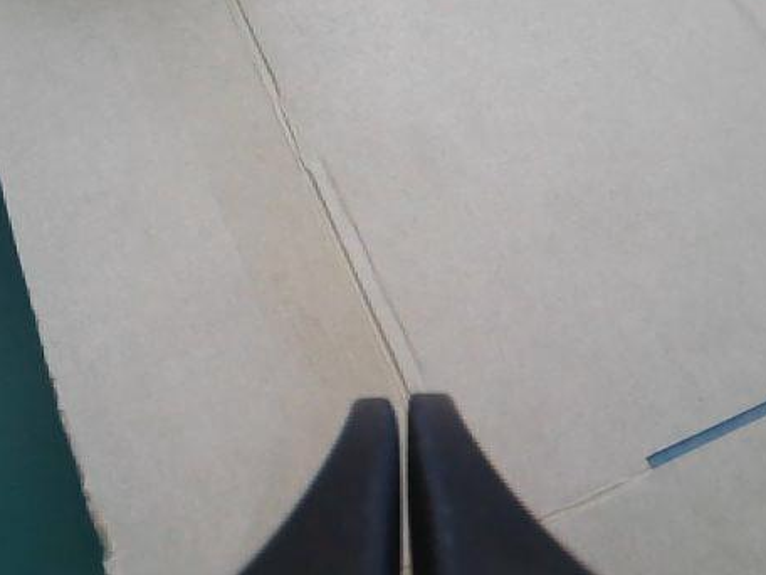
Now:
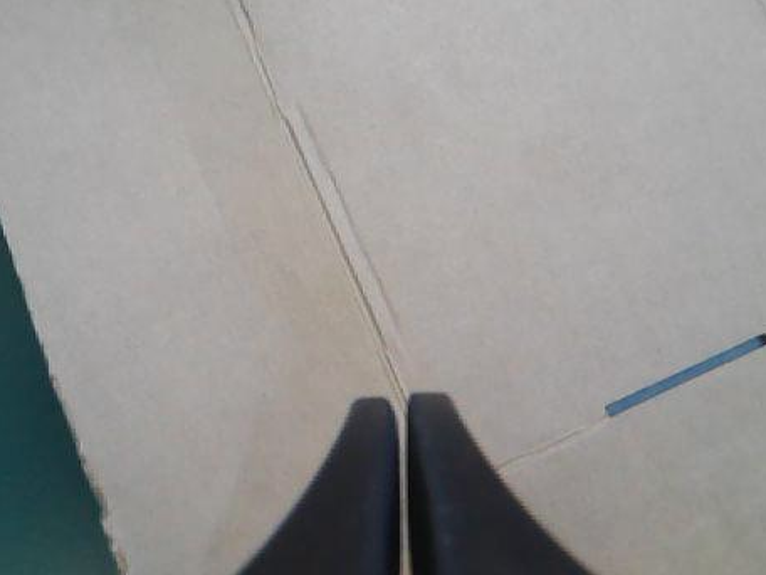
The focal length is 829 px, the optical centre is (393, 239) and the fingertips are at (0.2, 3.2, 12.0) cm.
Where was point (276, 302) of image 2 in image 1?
[296, 345]
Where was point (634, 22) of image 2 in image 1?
[655, 77]
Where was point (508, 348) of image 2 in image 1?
[540, 397]
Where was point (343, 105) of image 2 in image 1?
[366, 157]
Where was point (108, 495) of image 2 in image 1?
[112, 534]
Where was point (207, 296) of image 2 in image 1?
[224, 336]
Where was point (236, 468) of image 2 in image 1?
[249, 511]
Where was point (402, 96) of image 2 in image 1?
[425, 149]
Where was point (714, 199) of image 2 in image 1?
[749, 244]
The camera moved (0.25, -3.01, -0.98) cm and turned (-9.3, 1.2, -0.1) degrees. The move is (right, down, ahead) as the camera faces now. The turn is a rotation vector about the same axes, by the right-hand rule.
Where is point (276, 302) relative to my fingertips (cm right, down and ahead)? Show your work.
Match in image 1: (296, 345)
Lens distortion: small
Without the rotation = (296, 345) rotated by (9.3, -1.2, 0.1) degrees = (279, 210)
Parallax in y = 210 - 302 = -92 px
Pixels from centre = 210 - 239 = -29 px
Depth = (focal length · move down - pixels from centre · move ahead) / parallax = (829 · (-3.01) - (-29) · (-0.98)) / (-92) = (-2495.29 - 28.42) / (-92) = -2523.71 / (-92) = 27.4 cm
Right of the camera = (x - centre x) · depth / focal length = (276 - 393) · 27.4 / 829 = -3.9 cm
Down from the camera = (y - centre y) · depth / focal length = (302 - 239) · 27.4 / 829 = 2.1 cm
Offset = (right, down, depth) - fingertips = (-3.9, 2.1, 27.4) - (0.2, 3.2, 12.0) = (-4.1, -1.1, 15.4) cm
Between the fingers? no
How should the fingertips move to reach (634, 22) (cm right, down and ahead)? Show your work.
Match in image 1: (655, 77)
Lens distortion: small
Without the rotation = (655, 77) rotated by (9.3, -1.2, 0.1) degrees = (648, -67)
Parallax in y = -67 - 22 = -89 px
Pixels from centre = -67 - 239 = -306 px
Depth = (focal length · move down - pixels from centre · move ahead) / parallax = (829 · (-3.01) - (-306) · (-0.98)) / (-89) = (-2495.29 - 299.88) / (-89) = -2795.17 / (-89) = 31.4 cm
Right of the camera = (x - centre x) · depth / focal length = (634 - 393) · 31.4 / 829 = 9.1 cm
Down from the camera = (y - centre y) · depth / focal length = (22 - 239) · 31.4 / 829 = -8.2 cm
Offset = (right, down, depth) - fingertips = (9.1, -8.2, 31.4) - (0.2, 3.2, 12.0) = (8.9, -11.4, 19.4) cm
Between the fingers? no
